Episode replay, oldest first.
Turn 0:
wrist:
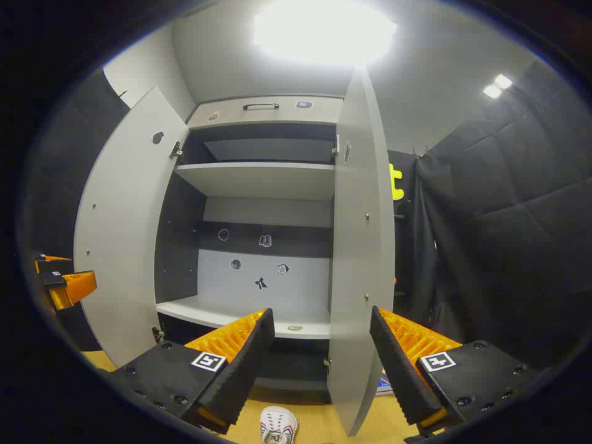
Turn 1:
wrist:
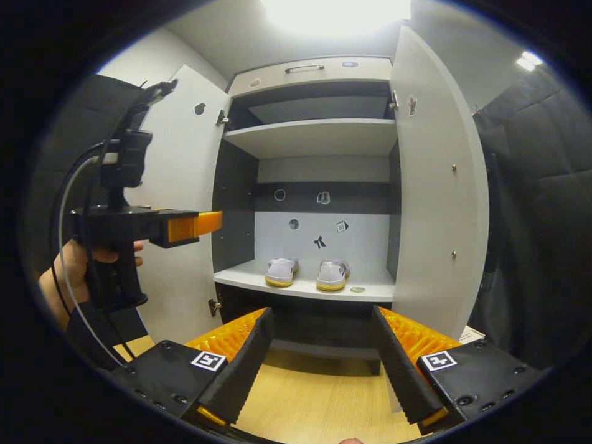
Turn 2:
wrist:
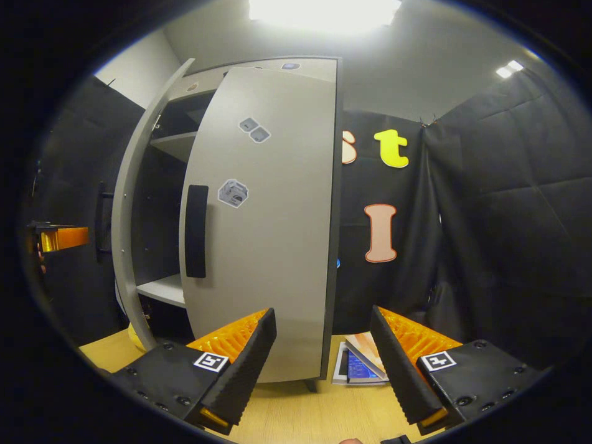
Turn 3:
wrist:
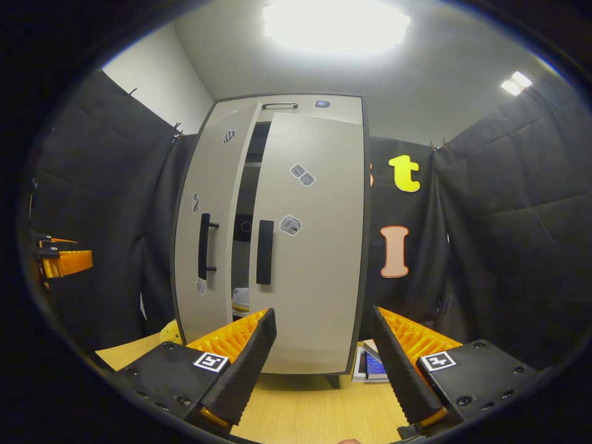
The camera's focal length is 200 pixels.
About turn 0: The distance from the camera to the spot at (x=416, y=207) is 106.2 cm.
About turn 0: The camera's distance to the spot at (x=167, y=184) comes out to 47.3 cm.
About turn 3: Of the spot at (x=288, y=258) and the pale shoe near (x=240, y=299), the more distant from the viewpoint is the pale shoe near (x=240, y=299).
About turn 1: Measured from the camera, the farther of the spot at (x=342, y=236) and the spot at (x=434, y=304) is the spot at (x=342, y=236).
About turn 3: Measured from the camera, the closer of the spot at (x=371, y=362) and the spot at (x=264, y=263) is the spot at (x=264, y=263).
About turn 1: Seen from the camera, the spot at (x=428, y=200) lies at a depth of 22.1 cm.
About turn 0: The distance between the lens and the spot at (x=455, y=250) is 74.2 cm.
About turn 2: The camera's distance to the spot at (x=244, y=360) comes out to 7.5 cm.
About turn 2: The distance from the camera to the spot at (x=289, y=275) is 30.0 cm.
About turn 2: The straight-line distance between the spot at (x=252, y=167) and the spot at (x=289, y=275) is 20.1 cm.
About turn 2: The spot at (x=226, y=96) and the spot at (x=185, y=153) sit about 32.0 cm from each other.
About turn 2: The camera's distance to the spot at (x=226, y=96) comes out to 28.0 cm.
